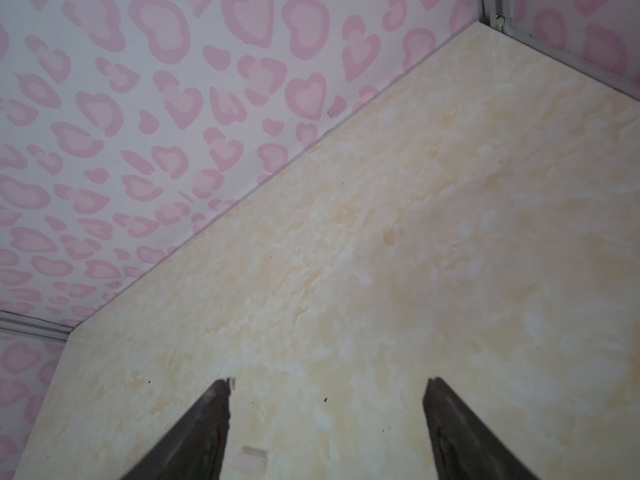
(1) Distance of the spot at [346, 27] from the lens? (in cm)
Solution: approx. 40.0 centimeters
(2) Need the closer of the spot at [467, 125] and the spot at [257, 149] to the camera.
Solution: the spot at [467, 125]
(3) Estimate depth: the spot at [312, 463]. (in cm)
Solution: approx. 24.7 centimeters
(4) Is distance camera to the spot at [363, 433] smaller than 10 centimeters?
Solution: no
(5) checking depth order, the spot at [303, 275] or the spot at [531, 235] nearer the camera?
Solution: the spot at [531, 235]
(6) How far is it from the spot at [363, 433] over to the spot at [467, 125]? (in cm)
Solution: approx. 32.9 centimeters
